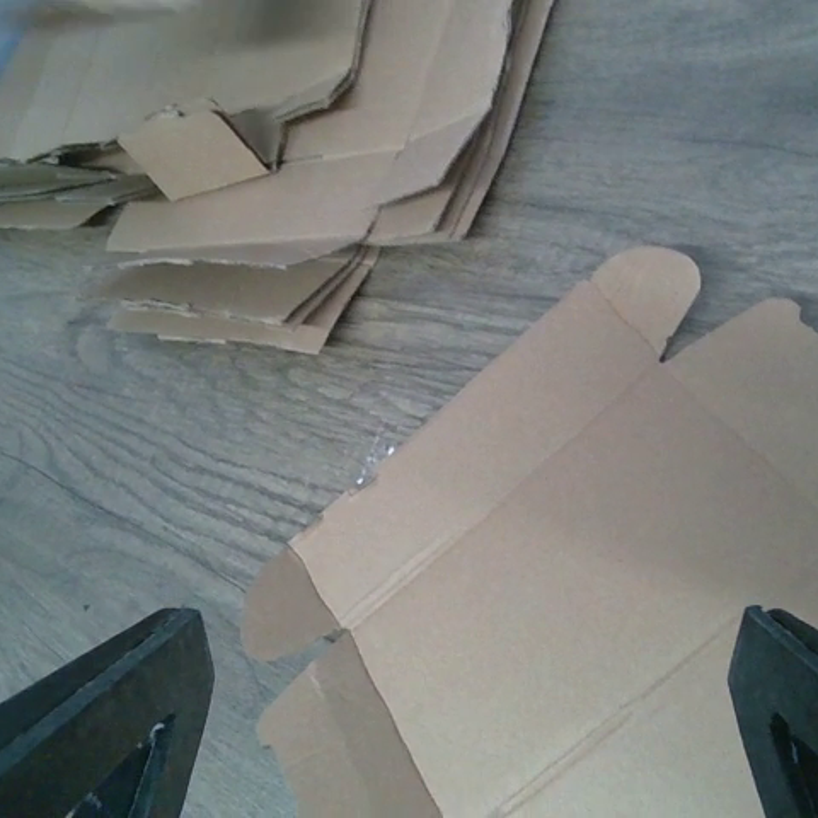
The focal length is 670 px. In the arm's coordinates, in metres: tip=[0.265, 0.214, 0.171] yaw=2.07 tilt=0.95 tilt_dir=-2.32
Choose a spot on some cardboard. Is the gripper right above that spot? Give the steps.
Cardboard: at (568, 544)
Where the gripper would land: (658, 692)
Error right in the image ≈ -0.028 m
Error up in the image ≈ 0.053 m
Image right, in the arm's axes = (cos(yaw), sin(yaw)) = (cos(2.07), sin(2.07)) = (-0.479, 0.878)
Image up, in the arm's axes = (-sin(yaw), cos(yaw)) = (-0.878, -0.479)
Move = error right × image right + error up × image up = -0.028 × (-0.479, 0.878) + 0.053 × (-0.878, -0.479) = (-0.033, -0.050) m
Goal = tip + move = (0.265, 0.214) + (-0.033, -0.050) = (0.232, 0.164) m
Distance to move = √((-0.033)² + (-0.050)²) = 0.060 m
Lined up (within 0.02 m)? 0.060 ≥ 0.02, so no
